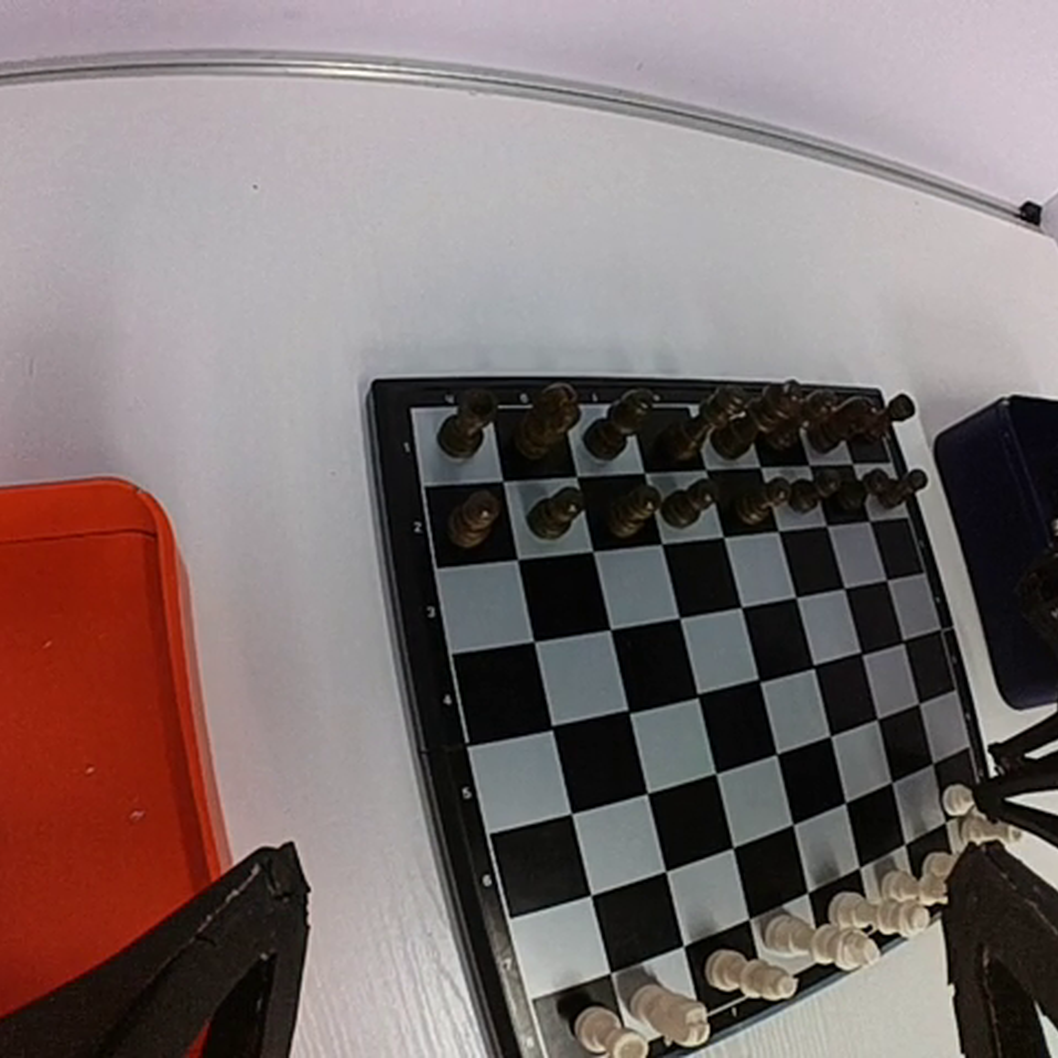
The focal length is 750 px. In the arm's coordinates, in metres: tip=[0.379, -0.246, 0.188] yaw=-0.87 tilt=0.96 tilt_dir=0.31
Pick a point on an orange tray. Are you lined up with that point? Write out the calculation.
Orange tray: pixel (82, 825)
Spot straight below the gripper: (387, 848)
Offset right in the picture ≈ -0.108 m
Offset up in the picture ≈ -0.007 m (measured parallel to the ground, though from here the point appears above the landing spot)
Picture right, in the arm's axes = (cos(yaw), sin(yaw)) = (cos(-0.87), sin(-0.87)) = (0.645, -0.764)
Picture up, in the arm's axes = (-sin(yaw), cos(yaw)) = (0.764, 0.645)
Move = offset right × picture right + offset up × picture up = -0.108 × (0.645, -0.764) + (-0.007) × (0.764, 0.645) = (-0.075, 0.078) m
Target = tip + move = (0.379, -0.246) + (-0.075, 0.078) = (0.304, -0.168) m
Distance to move = √((-0.075)² + 0.078²) = 0.108 m
Lined up (within 0.02 m)? 0.108 ≥ 0.02, so no
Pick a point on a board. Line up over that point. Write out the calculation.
Board: pixel (688, 732)
Spot straight below the gripper: (387, 848)
Offset right in the picture ≈ 0.111 m
Offset up in the picture ≈ 0.049 m
Picture right, in the arm's axes = (cos(yaw), sin(yaw)) = (cos(-0.87), sin(-0.87)) = (0.645, -0.764)
Picture up, in the arm's axes = (-sin(yaw), cos(yaw)) = (0.764, 0.645)
Move = offset right × picture right + offset up × picture up = 0.111 × (0.645, -0.764) + 0.049 × (0.764, 0.645) = (0.109, -0.053) m
Target = tip + move = (0.379, -0.246) + (0.109, -0.053) = (0.488, -0.299) m
Distance to move = √(0.109² + (-0.053)²) = 0.121 m
Lined up before the move (within 0.02 m)? 0.121 ≥ 0.02, so no
